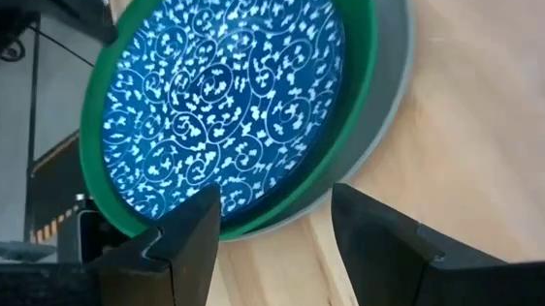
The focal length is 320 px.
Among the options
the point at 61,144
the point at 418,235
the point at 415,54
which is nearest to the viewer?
the point at 418,235

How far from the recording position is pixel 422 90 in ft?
0.610

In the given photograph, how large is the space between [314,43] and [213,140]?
96 millimetres

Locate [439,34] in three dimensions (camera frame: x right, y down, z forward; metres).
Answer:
(0.100, -0.071, 0.190)

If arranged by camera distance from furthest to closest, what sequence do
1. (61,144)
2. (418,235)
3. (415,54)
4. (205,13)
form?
(61,144) > (205,13) > (415,54) > (418,235)

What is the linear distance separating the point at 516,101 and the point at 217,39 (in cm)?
20.3

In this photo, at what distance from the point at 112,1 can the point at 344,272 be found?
0.404 metres

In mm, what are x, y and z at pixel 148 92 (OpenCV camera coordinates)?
(-110, -54, 272)

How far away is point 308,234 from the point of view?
19.3 cm

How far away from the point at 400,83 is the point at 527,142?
2.59 inches

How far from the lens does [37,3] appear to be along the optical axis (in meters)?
0.212

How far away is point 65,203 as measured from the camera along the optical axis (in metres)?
1.708

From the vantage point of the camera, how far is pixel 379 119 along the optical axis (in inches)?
7.18

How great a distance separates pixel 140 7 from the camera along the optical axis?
0.919 feet

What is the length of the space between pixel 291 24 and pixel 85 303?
0.218 m

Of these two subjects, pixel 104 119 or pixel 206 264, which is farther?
pixel 104 119

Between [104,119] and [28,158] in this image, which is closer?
[104,119]

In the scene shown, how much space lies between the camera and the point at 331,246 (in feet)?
0.610

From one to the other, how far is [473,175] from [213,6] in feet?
0.747

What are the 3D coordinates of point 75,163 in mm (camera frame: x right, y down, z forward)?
(-1149, 59, 1773)

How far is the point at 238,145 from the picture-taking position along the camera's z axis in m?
0.215

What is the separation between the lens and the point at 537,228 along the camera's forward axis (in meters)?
0.149

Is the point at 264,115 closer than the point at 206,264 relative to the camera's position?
No
